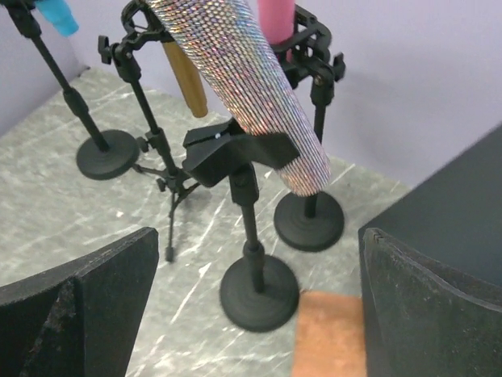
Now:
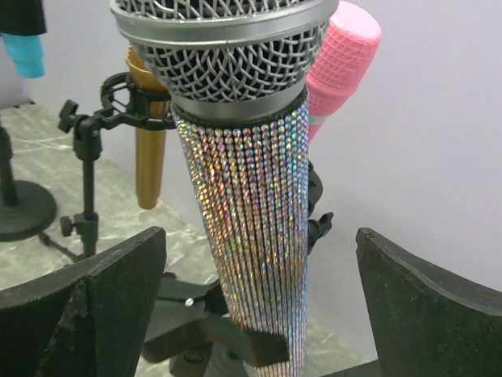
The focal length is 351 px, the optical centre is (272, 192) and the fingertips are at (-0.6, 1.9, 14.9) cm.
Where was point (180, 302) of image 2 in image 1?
[212, 138]
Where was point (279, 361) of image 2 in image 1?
[294, 158]
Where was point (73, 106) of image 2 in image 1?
[105, 39]
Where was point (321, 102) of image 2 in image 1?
out of view
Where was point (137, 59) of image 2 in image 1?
out of view
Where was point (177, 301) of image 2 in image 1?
[209, 138]
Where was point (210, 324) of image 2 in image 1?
[235, 146]
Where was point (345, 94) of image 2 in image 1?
out of view
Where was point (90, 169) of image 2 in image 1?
[139, 88]
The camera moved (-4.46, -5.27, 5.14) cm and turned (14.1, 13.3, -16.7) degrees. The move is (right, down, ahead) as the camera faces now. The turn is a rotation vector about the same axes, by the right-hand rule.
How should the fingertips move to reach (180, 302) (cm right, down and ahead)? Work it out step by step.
Match in image 1: (212, 138)
Lens distortion: small
Corrected for the turn = (212, 138) rotated by (-14.1, -13.3, 16.7) degrees = (132, 195)
Disparity in y = 195 - 302 = -107 px
Pixels from centre = 195 - 192 = 3 px
Depth = (focal length * move down - pixels from centre * move ahead) / disparity = (351 * (-5.27) - 3 * 5.14) / (-107) = (-1849.77 - 15.42) / (-107) = -1865.19 / (-107) = 17.4 cm
Right of the camera = (x - centre x) * depth / focal length = (180 - 272) * 17.4 / 351 = -4.6 cm
Down from the camera = (y - centre y) * depth / focal length = (302 - 192) * 17.4 / 351 = 5.5 cm
Offset = (right, down, depth) - fingertips = (-4.6, 5.5, 17.4) - (-0.6, 1.9, 14.9) = (-4.0, 3.6, 2.5) cm
Between the fingers? no
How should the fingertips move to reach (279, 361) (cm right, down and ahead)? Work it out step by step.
Match in image 1: (294, 158)
Lens distortion: small
Corrected for the turn = (294, 158) rotated by (-14.1, -13.3, 16.7) degrees = (209, 240)
Disparity in y = 240 - 361 = -121 px
Pixels from centre = 240 - 192 = 48 px
Depth = (focal length * move down - pixels from centre * move ahead) / disparity = (351 * (-5.27) - 48 * 5.14) / (-121) = (-1849.77 - 246.72) / (-121) = -2096.49 / (-121) = 17.3 cm
Right of the camera = (x - centre x) * depth / focal length = (279 - 272) * 17.3 / 351 = 0.3 cm
Down from the camera = (y - centre y) * depth / focal length = (361 - 192) * 17.3 / 351 = 8.3 cm
Offset = (right, down, depth) - fingertips = (0.3, 8.3, 17.3) - (-0.6, 1.9, 14.9) = (0.9, 6.4, 2.4) cm
Between the fingers? no
